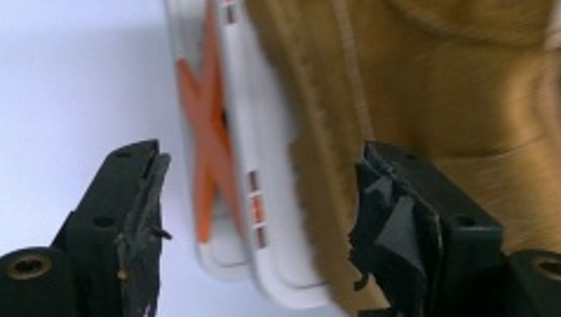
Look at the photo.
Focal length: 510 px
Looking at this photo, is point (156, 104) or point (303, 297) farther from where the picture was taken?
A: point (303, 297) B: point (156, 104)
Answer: B: point (156, 104)
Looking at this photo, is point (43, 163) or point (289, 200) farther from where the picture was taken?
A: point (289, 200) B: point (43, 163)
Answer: B: point (43, 163)
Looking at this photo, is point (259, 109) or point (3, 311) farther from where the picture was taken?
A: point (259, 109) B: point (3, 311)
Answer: A: point (259, 109)
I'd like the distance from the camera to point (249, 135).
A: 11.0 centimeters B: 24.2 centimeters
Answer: B: 24.2 centimeters
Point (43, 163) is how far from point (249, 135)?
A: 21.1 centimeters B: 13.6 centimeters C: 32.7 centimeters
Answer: A: 21.1 centimeters
